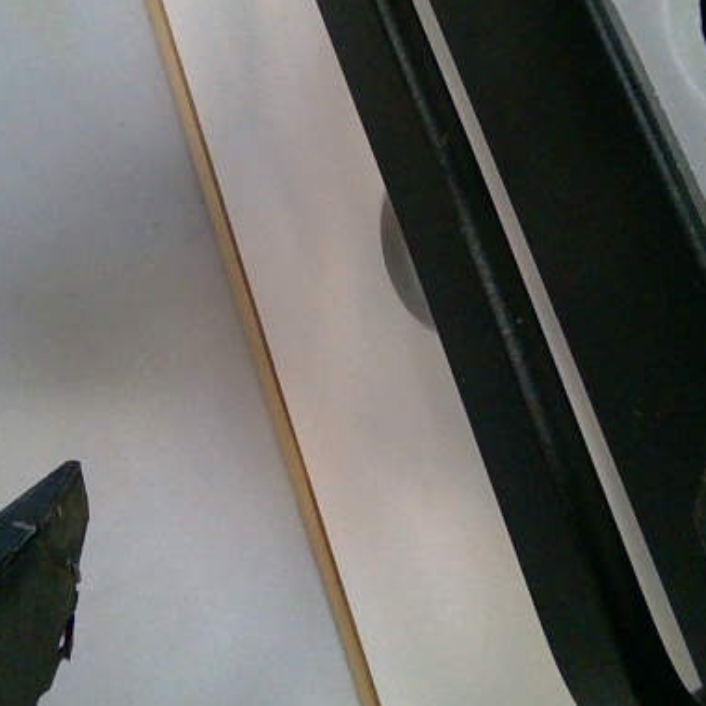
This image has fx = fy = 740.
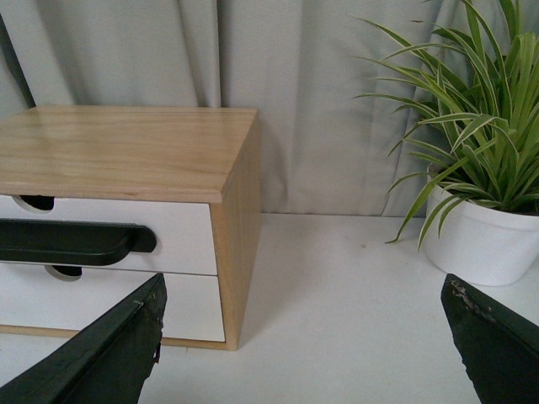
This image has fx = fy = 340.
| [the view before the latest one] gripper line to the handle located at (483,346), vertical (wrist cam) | up: 2.0 centimeters |
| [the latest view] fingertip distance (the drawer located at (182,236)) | 21.4 centimeters |
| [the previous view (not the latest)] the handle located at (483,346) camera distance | 9.3 centimeters |
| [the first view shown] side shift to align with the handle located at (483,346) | right: 1.3 centimeters |
